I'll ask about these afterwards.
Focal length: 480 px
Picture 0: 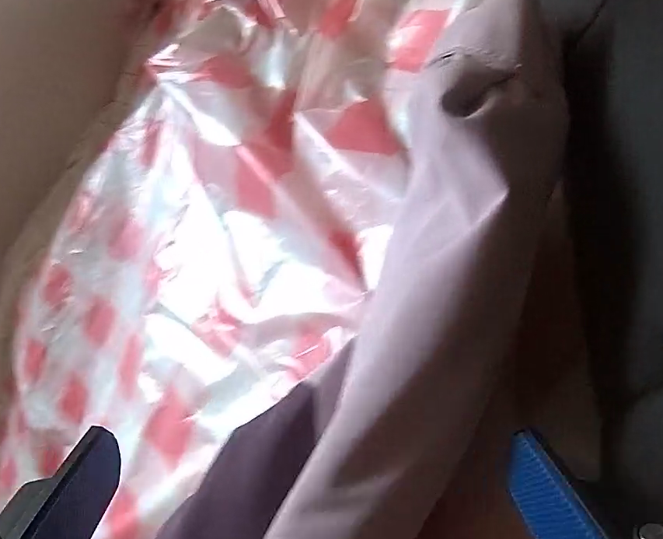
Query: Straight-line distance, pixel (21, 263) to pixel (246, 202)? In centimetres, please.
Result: 65.9 cm
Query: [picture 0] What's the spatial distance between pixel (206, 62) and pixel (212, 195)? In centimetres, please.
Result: 17.4 cm
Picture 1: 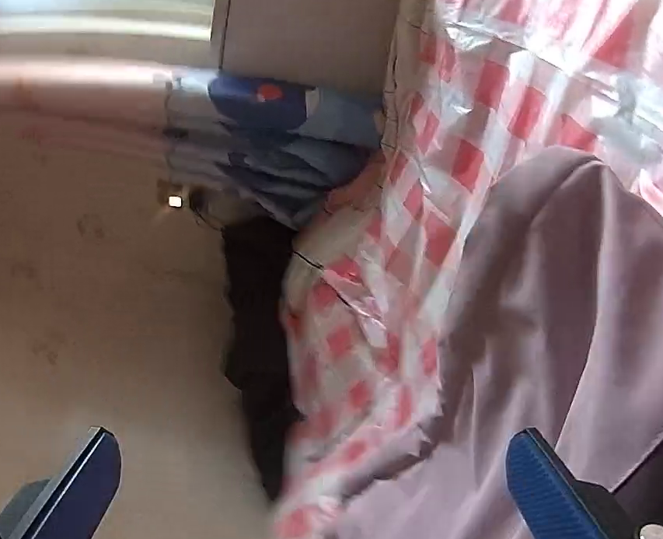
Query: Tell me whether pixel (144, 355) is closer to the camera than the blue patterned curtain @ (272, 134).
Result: nope
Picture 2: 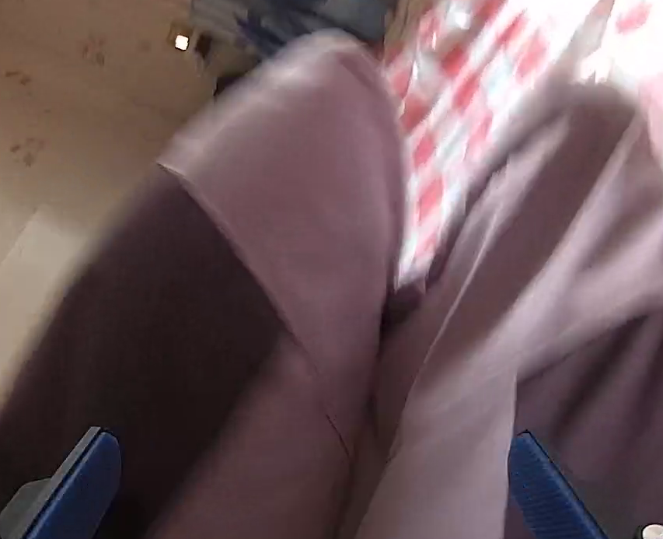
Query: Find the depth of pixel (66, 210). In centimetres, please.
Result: 117.3 cm
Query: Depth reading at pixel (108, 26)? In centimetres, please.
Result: 124.0 cm
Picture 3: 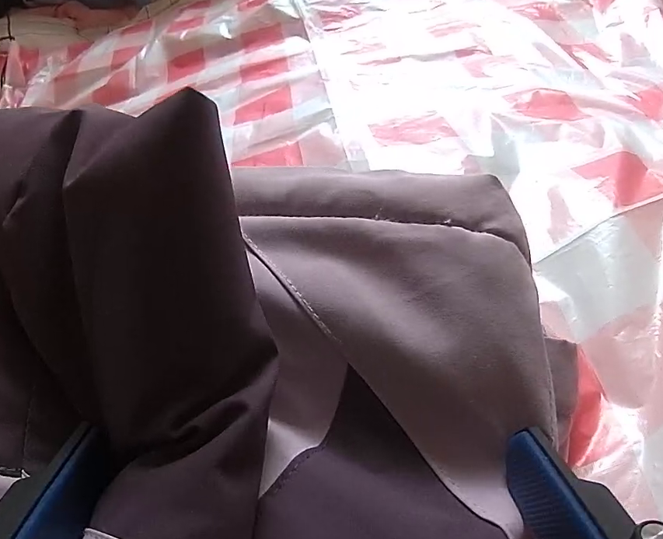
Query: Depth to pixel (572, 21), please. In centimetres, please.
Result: 43.0 cm
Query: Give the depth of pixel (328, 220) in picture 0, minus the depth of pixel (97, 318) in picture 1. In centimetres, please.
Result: -92.9 cm
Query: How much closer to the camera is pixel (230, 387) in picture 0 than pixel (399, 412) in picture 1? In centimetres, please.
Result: 29.2 cm
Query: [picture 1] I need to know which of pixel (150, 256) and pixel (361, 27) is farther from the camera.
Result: pixel (150, 256)
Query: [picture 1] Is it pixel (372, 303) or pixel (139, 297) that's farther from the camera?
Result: pixel (139, 297)
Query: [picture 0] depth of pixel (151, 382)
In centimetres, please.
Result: 46.4 cm
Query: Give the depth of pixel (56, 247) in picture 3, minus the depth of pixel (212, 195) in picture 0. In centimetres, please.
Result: -34.1 cm
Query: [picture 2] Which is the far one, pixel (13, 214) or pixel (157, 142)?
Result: pixel (157, 142)
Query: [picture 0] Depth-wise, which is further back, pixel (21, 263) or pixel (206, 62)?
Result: pixel (21, 263)
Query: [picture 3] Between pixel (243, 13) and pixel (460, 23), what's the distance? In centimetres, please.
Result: 30.4 cm
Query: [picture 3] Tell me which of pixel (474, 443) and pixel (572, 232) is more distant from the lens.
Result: pixel (572, 232)
